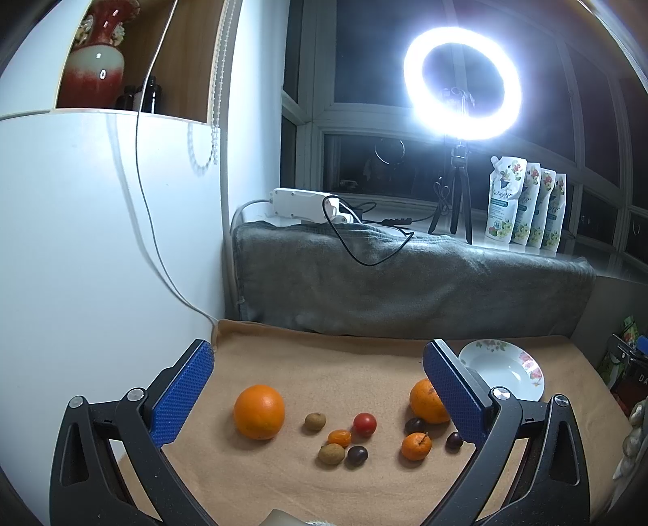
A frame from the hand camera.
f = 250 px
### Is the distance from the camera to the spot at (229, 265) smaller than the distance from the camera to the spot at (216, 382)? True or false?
false

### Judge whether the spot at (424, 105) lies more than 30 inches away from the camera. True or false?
false

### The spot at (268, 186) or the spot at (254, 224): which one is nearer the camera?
spot at (254, 224)

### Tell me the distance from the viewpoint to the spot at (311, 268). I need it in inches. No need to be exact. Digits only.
16

